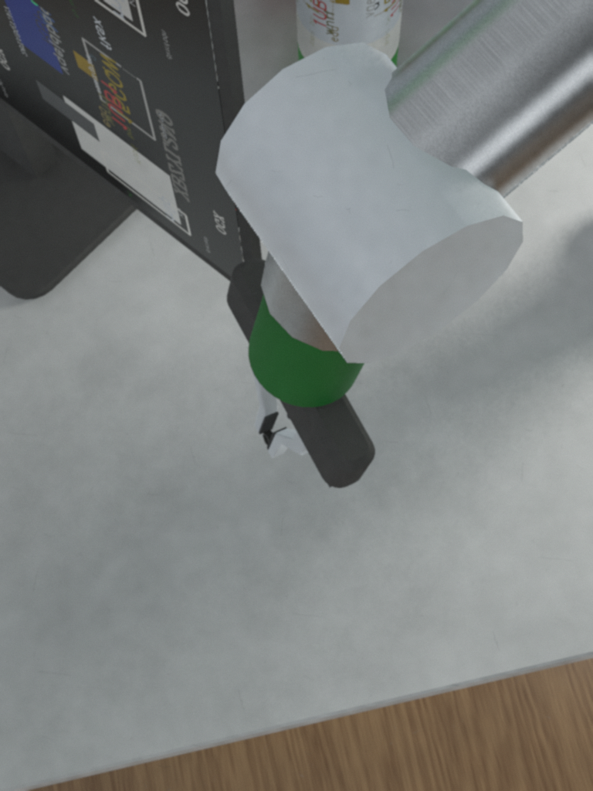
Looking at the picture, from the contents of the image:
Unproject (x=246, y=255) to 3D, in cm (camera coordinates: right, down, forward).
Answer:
(-3.1, -8.8, 68.5)

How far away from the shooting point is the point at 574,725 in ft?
5.042

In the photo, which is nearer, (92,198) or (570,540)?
(570,540)

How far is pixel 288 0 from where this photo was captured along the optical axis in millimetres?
1009

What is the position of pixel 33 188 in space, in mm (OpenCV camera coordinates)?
(-224, -176, 927)

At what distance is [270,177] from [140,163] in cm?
27.2

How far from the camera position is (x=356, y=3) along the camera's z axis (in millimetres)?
842

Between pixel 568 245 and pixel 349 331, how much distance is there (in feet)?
1.716

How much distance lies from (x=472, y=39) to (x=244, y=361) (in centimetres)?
47.3

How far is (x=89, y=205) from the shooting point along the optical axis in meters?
0.920

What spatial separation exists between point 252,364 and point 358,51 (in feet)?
0.629

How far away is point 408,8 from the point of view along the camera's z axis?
1002 mm

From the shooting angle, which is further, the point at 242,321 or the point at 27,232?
the point at 27,232

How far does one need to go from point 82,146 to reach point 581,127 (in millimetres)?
408

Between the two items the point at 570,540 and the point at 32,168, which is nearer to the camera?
the point at 570,540

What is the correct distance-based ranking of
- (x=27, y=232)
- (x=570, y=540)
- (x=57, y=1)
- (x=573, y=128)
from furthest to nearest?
(x=27, y=232), (x=570, y=540), (x=57, y=1), (x=573, y=128)

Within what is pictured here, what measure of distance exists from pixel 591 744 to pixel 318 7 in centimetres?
111.3

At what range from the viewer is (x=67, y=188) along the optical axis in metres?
0.927

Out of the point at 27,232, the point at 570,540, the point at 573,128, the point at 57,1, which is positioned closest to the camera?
the point at 573,128

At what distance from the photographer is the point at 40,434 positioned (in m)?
0.855

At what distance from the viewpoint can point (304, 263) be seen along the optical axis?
0.439 meters

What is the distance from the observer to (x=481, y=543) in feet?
2.669

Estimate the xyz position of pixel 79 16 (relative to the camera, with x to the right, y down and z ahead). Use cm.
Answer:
(-11.7, -20.4, 58.6)
